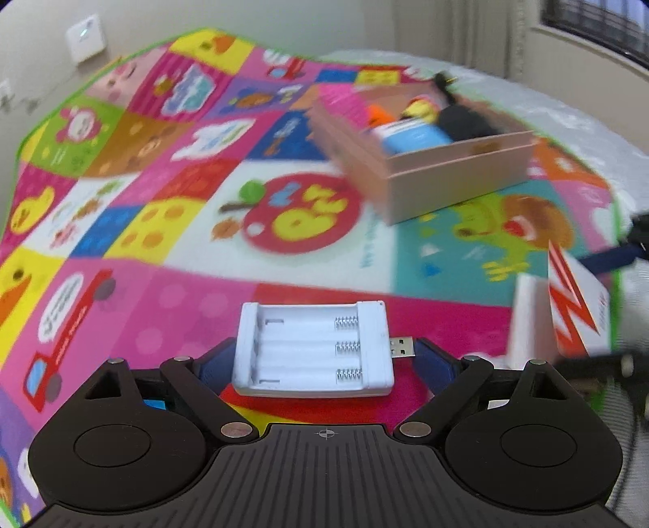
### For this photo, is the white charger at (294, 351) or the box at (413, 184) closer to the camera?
In the depth comparison of the white charger at (294, 351) and the box at (413, 184), the closer one is the white charger.

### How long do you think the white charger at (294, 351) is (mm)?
Taking its longest dimension, the white charger at (294, 351) measures about 72 millimetres.

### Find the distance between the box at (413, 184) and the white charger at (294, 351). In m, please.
The distance of the box at (413, 184) from the white charger at (294, 351) is about 0.168 metres.

